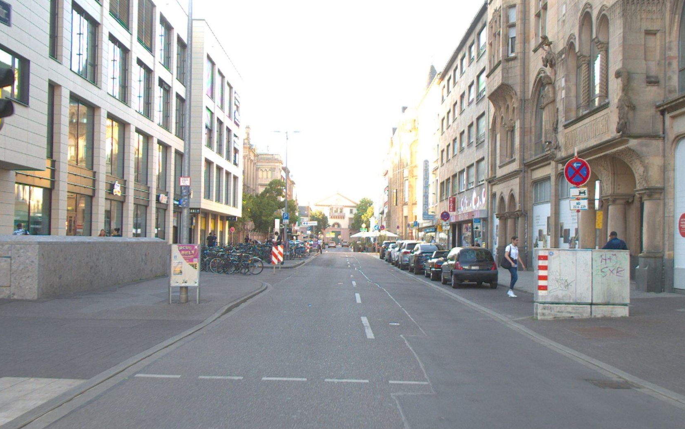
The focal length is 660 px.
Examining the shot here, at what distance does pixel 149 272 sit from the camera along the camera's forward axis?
22.4 metres

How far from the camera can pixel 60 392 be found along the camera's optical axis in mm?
6759

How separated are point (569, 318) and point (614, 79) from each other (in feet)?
31.0

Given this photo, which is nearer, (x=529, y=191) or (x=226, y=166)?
(x=529, y=191)

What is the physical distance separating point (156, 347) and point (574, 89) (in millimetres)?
20009

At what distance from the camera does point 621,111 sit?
770 inches

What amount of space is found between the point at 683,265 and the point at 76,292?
54.1 ft

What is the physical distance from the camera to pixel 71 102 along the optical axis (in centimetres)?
3231

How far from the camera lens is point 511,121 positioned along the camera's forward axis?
118 ft

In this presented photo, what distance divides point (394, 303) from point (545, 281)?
16.8 feet

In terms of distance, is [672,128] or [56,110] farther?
[56,110]

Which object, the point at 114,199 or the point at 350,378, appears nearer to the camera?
the point at 350,378

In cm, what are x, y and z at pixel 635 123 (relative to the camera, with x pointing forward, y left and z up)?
(1971, -869, 257)

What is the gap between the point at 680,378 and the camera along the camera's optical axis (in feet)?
26.9

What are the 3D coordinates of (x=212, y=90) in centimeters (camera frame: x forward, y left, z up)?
(6179, 1212, 1095)

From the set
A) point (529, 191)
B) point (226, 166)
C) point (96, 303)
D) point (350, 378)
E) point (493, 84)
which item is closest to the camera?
point (350, 378)

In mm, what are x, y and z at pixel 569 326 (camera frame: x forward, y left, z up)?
(13430, -4605, -2158)

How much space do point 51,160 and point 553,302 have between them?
2539 cm

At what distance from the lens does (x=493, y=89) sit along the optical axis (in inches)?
1459

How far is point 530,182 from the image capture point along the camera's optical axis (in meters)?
33.9

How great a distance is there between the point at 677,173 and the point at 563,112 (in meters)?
6.52

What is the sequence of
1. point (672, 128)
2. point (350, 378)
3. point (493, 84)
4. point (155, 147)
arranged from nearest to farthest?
point (350, 378)
point (672, 128)
point (493, 84)
point (155, 147)

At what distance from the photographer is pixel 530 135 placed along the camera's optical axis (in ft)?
111
